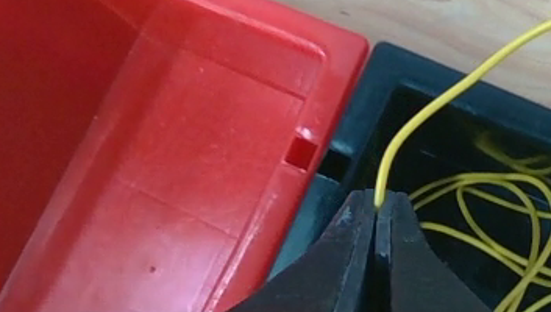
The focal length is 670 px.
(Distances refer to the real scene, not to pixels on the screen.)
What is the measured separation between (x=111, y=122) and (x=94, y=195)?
28 mm

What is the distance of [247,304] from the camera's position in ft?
0.289

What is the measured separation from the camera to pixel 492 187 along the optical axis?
22.1 centimetres

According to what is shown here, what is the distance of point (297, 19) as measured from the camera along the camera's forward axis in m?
0.179

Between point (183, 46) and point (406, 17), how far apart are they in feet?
0.283

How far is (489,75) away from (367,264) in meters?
0.159

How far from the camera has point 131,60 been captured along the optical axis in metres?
0.276

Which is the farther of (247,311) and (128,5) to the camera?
(128,5)

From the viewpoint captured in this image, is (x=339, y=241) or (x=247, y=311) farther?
(x=339, y=241)

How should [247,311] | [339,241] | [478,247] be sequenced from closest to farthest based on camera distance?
1. [247,311]
2. [339,241]
3. [478,247]

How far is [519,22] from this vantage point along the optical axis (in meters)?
0.239

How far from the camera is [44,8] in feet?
0.752

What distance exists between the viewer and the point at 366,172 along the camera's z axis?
0.169 meters

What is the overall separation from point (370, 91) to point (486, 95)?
29mm

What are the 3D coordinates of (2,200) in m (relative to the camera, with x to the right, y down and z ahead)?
(-0.091, 0.015, 0.252)

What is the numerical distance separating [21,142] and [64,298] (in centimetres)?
6.0

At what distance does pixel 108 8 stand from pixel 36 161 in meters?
0.060

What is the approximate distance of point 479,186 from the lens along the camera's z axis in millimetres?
222

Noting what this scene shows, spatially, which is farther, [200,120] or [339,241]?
[200,120]

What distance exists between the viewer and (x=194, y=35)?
23.2 centimetres

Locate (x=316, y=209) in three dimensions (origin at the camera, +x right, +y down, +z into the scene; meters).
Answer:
(0.011, 0.013, 0.167)

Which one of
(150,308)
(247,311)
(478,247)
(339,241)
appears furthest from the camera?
(150,308)

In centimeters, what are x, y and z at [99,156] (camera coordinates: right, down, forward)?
(-6.5, 0.0, 27.2)
